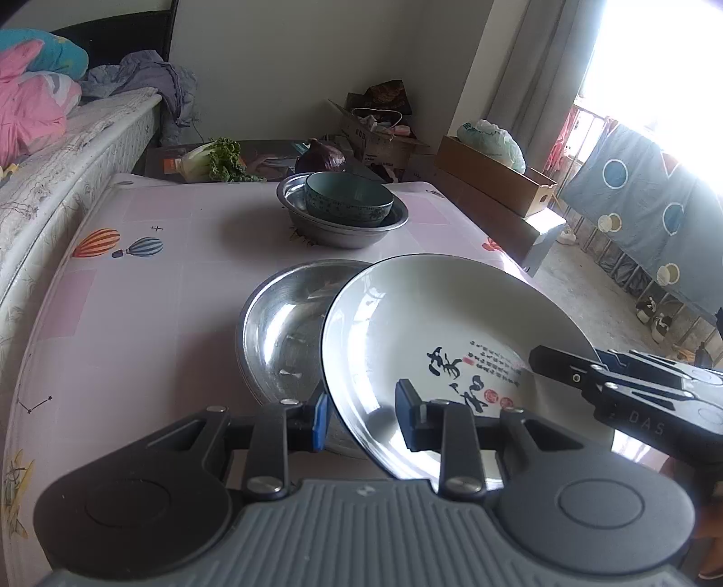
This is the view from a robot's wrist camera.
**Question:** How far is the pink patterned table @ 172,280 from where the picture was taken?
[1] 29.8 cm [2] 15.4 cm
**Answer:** [1]

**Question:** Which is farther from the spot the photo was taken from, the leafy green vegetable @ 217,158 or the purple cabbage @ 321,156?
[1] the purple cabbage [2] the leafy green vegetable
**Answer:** [1]

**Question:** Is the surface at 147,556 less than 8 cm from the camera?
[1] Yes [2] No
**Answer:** [1]

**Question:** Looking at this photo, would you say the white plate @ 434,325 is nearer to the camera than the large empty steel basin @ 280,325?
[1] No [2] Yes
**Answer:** [2]

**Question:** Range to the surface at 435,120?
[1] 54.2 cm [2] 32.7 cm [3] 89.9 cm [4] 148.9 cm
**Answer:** [4]

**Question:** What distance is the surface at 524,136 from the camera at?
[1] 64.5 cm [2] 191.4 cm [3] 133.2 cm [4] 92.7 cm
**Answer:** [3]

